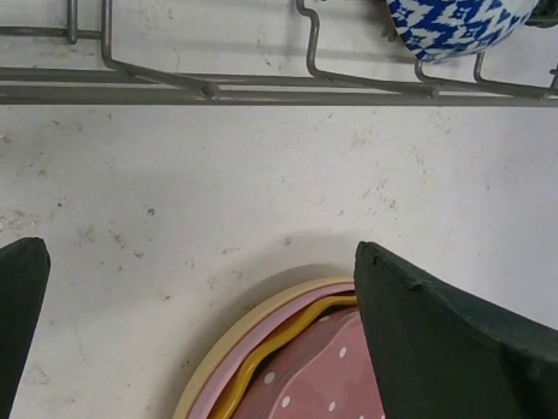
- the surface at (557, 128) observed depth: 47.2 cm.
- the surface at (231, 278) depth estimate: 29.5 cm.
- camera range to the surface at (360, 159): 33.1 cm.
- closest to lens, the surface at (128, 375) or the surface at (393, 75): The surface at (128, 375).
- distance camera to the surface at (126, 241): 24.6 cm.
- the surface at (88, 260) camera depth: 23.7 cm.
